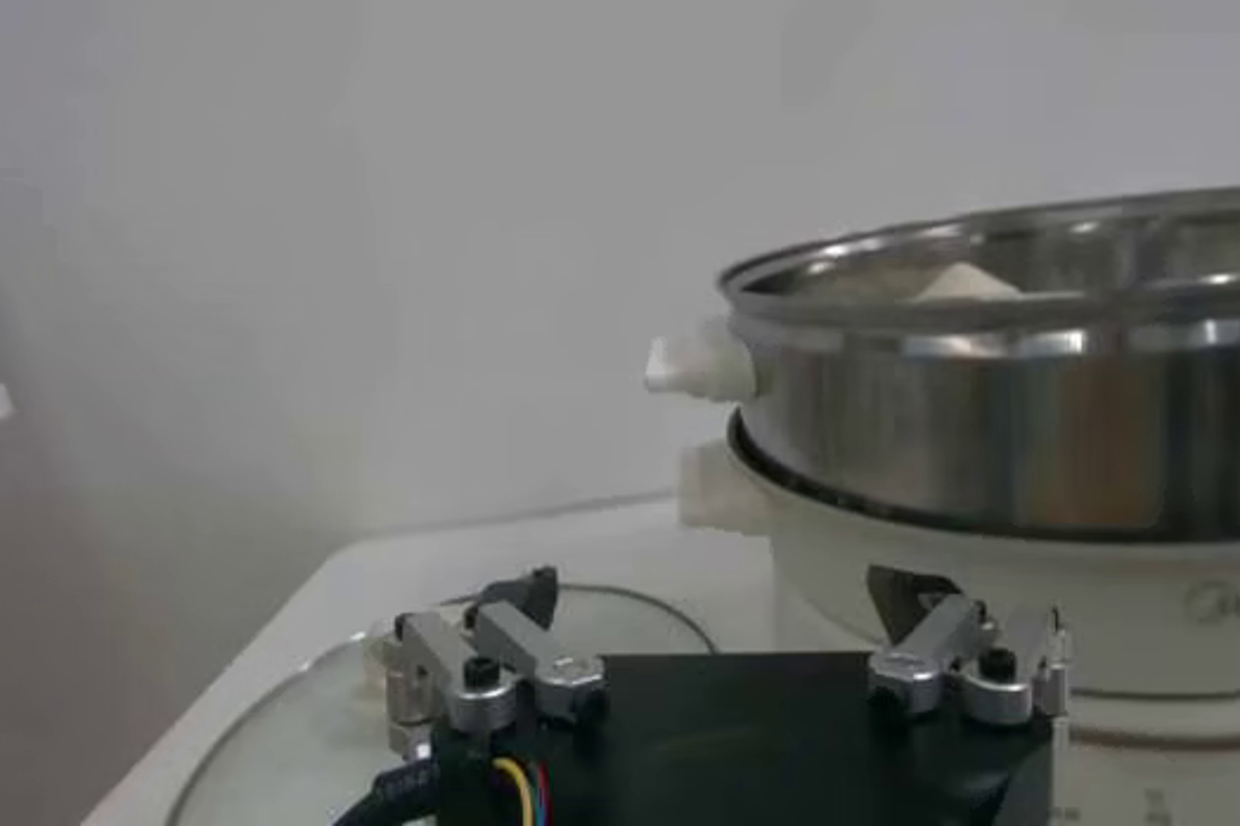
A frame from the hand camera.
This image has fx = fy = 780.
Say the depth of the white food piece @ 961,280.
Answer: Around 40.8 centimetres.
